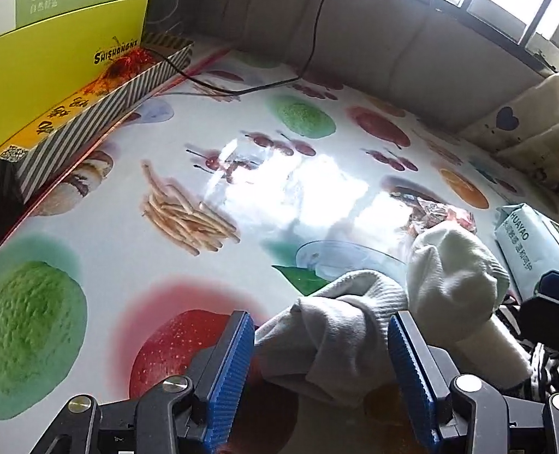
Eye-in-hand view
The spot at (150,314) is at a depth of 0.163 m.
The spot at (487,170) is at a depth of 0.471 m.
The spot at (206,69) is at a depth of 0.405 m.
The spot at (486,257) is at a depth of 0.150 m.
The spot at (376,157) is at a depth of 0.361 m.
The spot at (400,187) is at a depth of 0.328 m.
